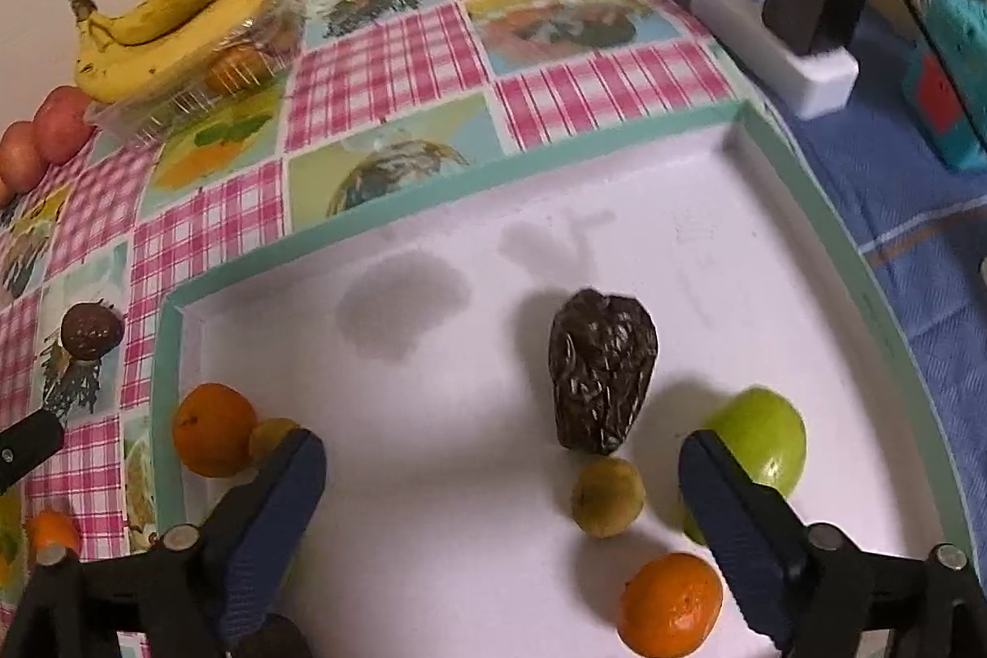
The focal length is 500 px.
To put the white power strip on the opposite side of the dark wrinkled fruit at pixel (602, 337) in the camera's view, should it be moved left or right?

left

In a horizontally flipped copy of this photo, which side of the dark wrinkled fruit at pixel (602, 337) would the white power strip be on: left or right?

left

